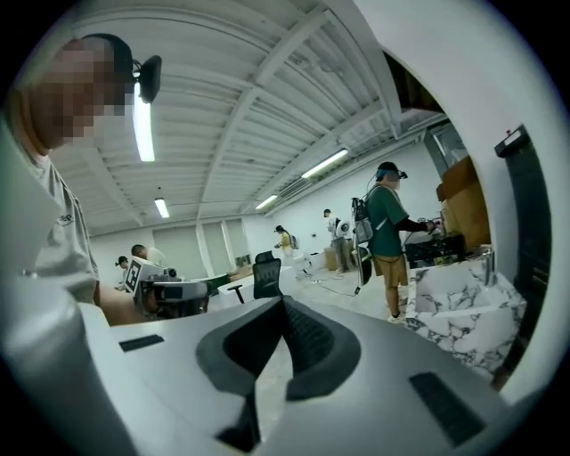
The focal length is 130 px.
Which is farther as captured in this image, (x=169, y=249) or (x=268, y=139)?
(x=169, y=249)

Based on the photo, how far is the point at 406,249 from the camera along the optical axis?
0.911 meters

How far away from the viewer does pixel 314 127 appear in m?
1.984

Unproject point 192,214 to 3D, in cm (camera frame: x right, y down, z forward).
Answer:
(-321.1, -62.0, 414.6)

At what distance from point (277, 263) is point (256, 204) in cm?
306.9

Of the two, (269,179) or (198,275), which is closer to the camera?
(269,179)

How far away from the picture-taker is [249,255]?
5.007m

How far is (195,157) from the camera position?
1.888 meters

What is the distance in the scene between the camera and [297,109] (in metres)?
1.491

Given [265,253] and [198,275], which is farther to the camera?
[198,275]

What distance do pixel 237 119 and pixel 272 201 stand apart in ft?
10.989

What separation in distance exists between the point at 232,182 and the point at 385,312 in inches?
153.62

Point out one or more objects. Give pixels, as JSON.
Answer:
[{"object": "marble sink", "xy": [464, 312]}]

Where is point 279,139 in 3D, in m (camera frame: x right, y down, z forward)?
(-0.099, -1.647, 2.113)

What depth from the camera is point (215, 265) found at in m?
4.531

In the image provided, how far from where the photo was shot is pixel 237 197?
4.181 m

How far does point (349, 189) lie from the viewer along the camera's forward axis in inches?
136.11

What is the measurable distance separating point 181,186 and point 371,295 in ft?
14.005
